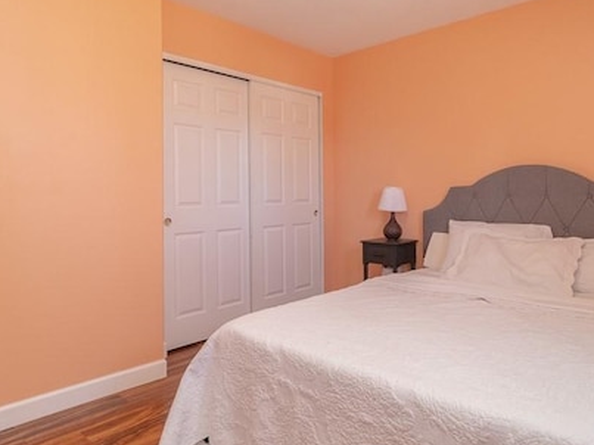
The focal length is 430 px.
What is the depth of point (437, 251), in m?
3.195
